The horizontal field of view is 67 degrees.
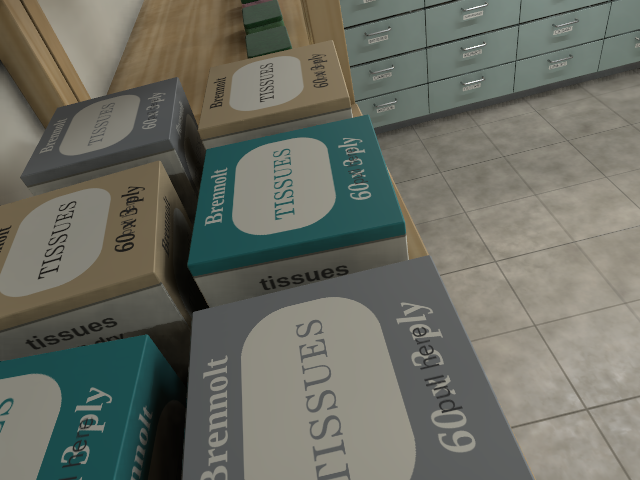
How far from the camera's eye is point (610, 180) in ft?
7.263

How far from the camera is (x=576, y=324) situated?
5.640 feet

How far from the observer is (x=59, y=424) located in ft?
0.645

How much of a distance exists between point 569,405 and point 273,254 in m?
1.585

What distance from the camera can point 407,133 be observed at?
9.225ft

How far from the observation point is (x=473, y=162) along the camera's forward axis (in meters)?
2.500

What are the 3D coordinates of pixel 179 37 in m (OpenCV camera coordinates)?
(-0.260, -0.375, 0.902)

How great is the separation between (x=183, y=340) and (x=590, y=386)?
1.625 metres

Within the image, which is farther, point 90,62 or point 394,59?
point 394,59

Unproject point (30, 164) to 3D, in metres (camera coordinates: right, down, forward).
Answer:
(-0.220, -0.058, 0.371)

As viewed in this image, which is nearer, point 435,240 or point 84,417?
point 84,417

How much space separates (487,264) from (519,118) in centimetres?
113.7

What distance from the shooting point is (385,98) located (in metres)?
2.638

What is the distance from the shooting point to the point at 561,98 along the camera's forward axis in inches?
109.19

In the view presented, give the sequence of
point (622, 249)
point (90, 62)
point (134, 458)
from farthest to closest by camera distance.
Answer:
point (622, 249) → point (90, 62) → point (134, 458)

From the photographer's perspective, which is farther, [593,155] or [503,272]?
[593,155]

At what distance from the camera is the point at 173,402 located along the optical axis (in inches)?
9.29

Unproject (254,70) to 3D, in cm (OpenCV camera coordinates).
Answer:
(-5.7, -14.6, 42.0)

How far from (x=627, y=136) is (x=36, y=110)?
2657 millimetres

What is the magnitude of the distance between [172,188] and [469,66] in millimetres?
2575

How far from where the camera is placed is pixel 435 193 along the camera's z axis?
237.9 cm

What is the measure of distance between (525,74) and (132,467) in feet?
9.630

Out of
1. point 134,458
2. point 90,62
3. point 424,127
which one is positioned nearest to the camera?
point 134,458
